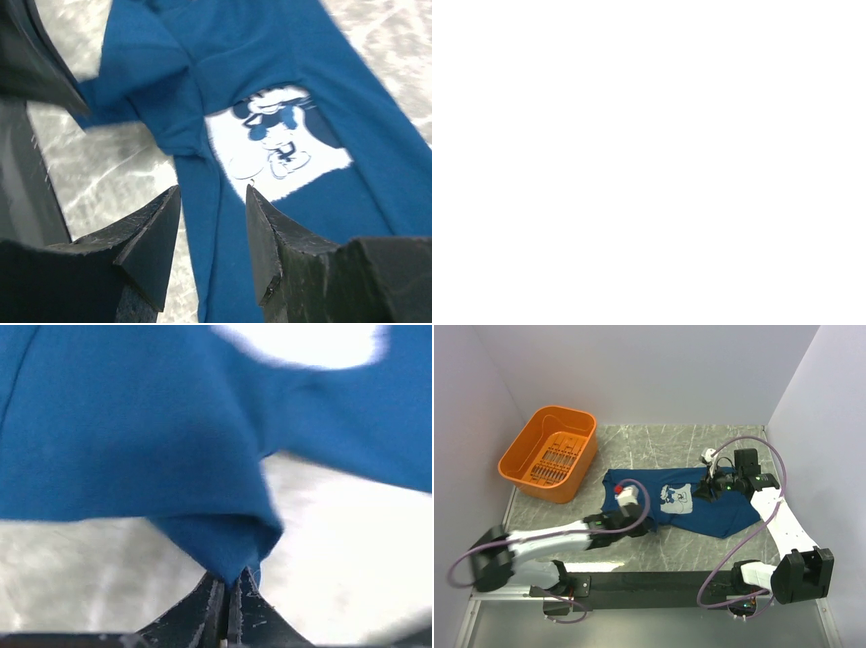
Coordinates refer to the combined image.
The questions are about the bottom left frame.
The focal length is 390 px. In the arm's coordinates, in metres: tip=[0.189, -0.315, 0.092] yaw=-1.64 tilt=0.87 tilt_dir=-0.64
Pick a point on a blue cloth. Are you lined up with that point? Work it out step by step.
Blue cloth: at (131, 415)
Where the gripper would land if it went straight down: (158, 533)
Offset right in the picture: about -0.014 m
Offset up in the picture: about 0.063 m
Picture right, in the arm's axes = (cos(yaw), sin(yaw)) = (cos(-1.64), sin(-1.64)) = (-0.069, -0.998)
Picture up, in the arm's axes = (-sin(yaw), cos(yaw)) = (0.998, -0.069)
Move = offset right * picture right + offset up * picture up = -0.014 * (-0.069, -0.998) + 0.063 * (0.998, -0.069) = (0.064, 0.010) m
Goal = tip + move = (0.189, -0.315) + (0.064, 0.010) = (0.253, -0.305) m
Distance to move = sqrt(0.064^2 + 0.010^2) = 0.065 m
Lined up (within 0.02 m)? 0.065 >= 0.02, so no
